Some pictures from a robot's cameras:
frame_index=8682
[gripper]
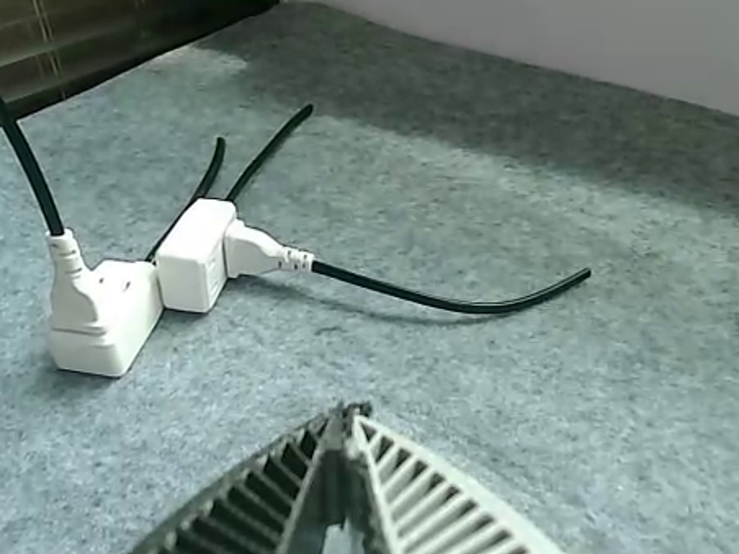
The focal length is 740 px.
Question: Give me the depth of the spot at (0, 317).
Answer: Approx. 30.9 cm

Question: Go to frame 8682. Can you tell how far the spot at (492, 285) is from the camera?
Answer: Approx. 31.7 cm

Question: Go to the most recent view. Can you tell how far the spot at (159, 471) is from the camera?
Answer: Approx. 24.6 cm

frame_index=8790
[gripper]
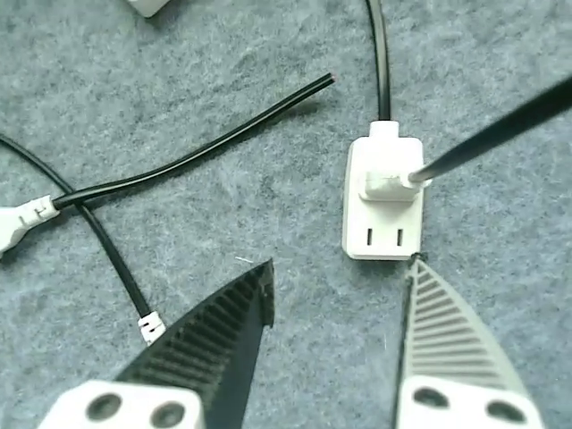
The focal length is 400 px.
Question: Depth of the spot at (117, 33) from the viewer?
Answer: Approx. 18.0 cm

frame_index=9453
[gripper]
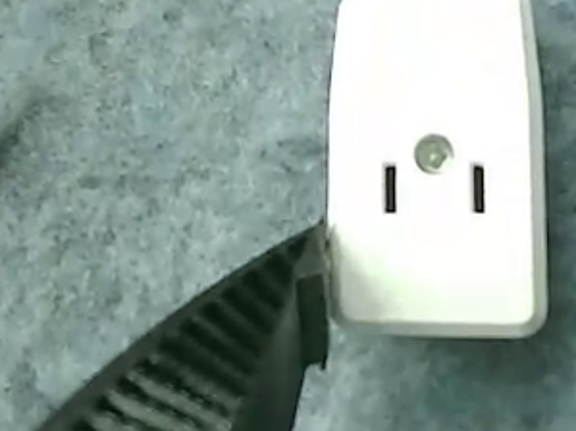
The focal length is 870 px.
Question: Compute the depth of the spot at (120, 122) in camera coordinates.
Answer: Approx. 15.2 cm

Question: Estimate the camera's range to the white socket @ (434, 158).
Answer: Approx. 11.5 cm

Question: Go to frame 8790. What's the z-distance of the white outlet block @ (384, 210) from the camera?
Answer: Approx. 15.8 cm

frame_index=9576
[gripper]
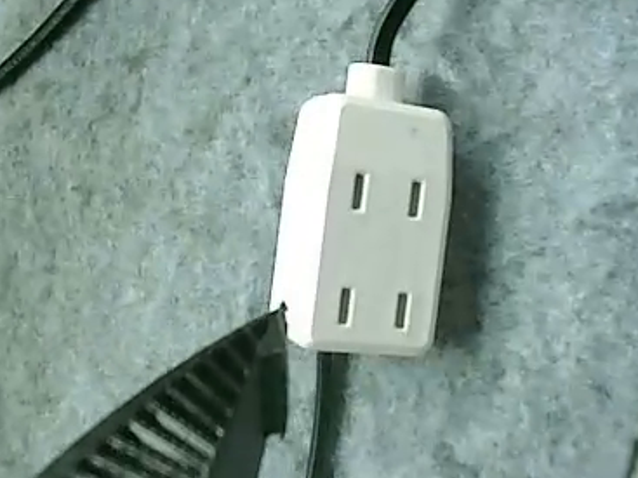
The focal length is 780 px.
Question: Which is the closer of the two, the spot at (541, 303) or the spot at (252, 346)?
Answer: The spot at (252, 346)

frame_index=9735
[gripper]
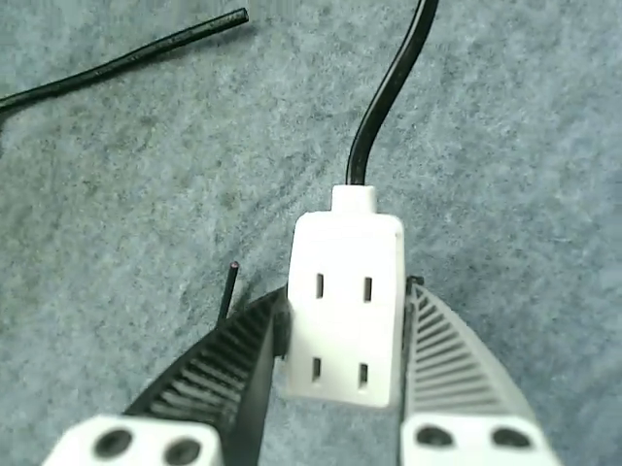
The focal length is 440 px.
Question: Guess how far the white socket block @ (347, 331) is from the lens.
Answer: Approx. 11.4 cm

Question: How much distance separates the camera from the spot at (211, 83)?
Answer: Approx. 17.7 cm

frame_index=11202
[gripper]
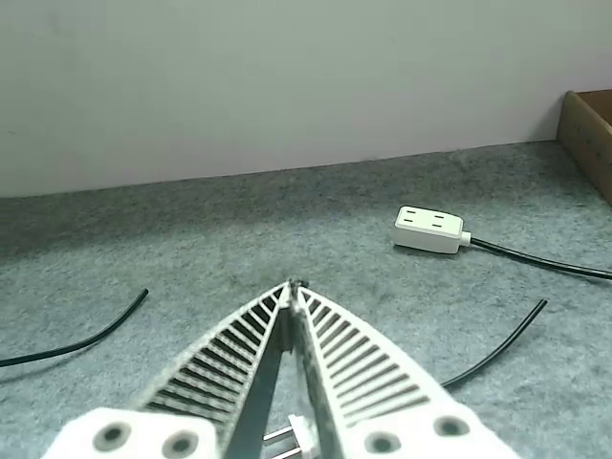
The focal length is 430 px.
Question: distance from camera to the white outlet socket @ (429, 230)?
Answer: Approx. 32.3 cm

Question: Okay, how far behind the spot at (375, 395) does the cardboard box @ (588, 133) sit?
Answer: Approx. 29.0 cm

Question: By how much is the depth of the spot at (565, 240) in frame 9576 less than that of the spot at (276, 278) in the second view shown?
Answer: 2.7 cm

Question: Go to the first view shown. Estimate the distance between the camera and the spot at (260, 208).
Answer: Approx. 36.8 cm

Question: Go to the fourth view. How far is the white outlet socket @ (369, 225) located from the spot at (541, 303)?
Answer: Approx. 3.8 cm

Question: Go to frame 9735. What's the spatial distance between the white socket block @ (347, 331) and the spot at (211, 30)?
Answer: Approx. 12.6 cm

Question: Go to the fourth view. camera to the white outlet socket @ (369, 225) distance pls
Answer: Approx. 14.8 cm

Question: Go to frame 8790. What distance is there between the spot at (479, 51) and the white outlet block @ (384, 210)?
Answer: Approx. 8.3 cm

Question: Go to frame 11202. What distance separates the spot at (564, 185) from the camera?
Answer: Approx. 38.4 cm

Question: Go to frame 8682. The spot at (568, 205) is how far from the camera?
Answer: Approx. 36.3 cm

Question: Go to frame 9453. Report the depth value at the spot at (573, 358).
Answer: Approx. 13.0 cm

